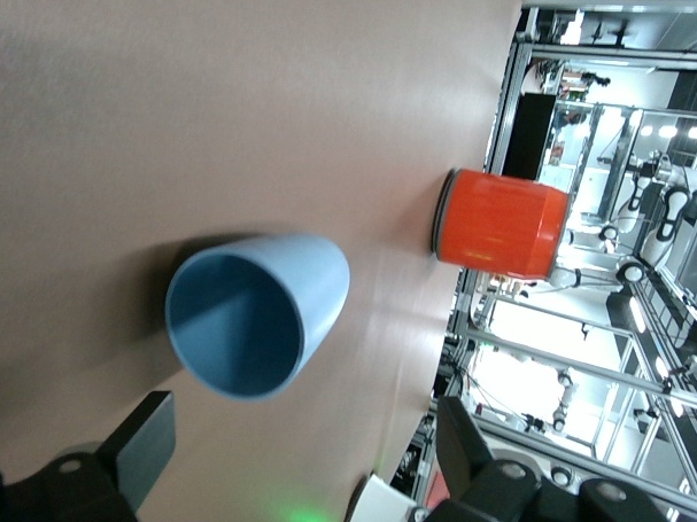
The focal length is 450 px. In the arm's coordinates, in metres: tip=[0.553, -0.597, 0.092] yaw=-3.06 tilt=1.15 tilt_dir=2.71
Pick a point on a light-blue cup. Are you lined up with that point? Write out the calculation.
Light-blue cup: at (253, 304)
Spot straight below the gripper: (121, 341)
Gap right in the picture ≈ 0.076 m
Gap up in the picture ≈ -0.027 m (measured in the arm's xy plane; from this camera angle, the point appears above the landing spot)
Picture right, in the arm's axes = (cos(yaw), sin(yaw)) = (cos(-3.06), sin(-3.06)) = (-0.997, -0.082)
Picture up, in the arm's axes = (-sin(yaw), cos(yaw)) = (0.082, -0.997)
Move = gap right × picture right + gap up × picture up = 0.076 × (-0.997, -0.082) + (-0.027) × (0.082, -0.997) = (-0.078, 0.021) m
Target = tip + move = (0.553, -0.597) + (-0.078, 0.021) = (0.475, -0.576) m
Length of the move = √((-0.078)² + 0.021²) = 0.081 m
Lined up (within 0.02 m)? 0.081 ≥ 0.02, so no
